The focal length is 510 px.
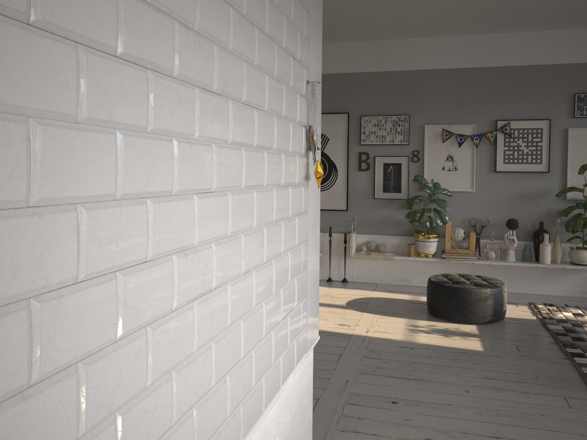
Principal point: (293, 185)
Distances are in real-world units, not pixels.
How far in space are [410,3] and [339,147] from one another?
2063mm

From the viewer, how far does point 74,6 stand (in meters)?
0.74

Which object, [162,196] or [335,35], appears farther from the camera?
[335,35]

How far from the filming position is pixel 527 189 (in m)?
5.84

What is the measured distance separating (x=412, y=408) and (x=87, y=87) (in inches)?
111

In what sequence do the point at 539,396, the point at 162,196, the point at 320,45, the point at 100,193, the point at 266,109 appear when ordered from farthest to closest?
the point at 539,396
the point at 320,45
the point at 266,109
the point at 162,196
the point at 100,193

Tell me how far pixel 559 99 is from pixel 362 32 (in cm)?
236

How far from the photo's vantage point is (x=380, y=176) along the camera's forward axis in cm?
626

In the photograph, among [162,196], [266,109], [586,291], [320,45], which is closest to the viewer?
[162,196]

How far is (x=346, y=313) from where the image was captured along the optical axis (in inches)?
194

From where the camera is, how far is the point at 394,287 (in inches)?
238

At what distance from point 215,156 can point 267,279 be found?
0.55 meters

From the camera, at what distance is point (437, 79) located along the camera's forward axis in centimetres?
608

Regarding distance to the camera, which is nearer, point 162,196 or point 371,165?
point 162,196

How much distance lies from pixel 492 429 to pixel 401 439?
521 mm

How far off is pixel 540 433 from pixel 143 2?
2875 millimetres

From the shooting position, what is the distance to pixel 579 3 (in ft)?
15.8

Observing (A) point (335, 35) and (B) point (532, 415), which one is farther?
(A) point (335, 35)

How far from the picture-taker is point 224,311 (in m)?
1.29

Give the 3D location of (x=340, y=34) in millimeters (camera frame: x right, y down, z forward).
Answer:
(556, -1780, 5965)

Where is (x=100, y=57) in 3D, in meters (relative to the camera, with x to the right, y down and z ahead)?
(-0.30, -0.20, 0.80)

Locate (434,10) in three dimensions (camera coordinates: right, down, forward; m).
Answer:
(1.40, -1.75, 5.05)

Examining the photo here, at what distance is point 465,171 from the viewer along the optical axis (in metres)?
6.00
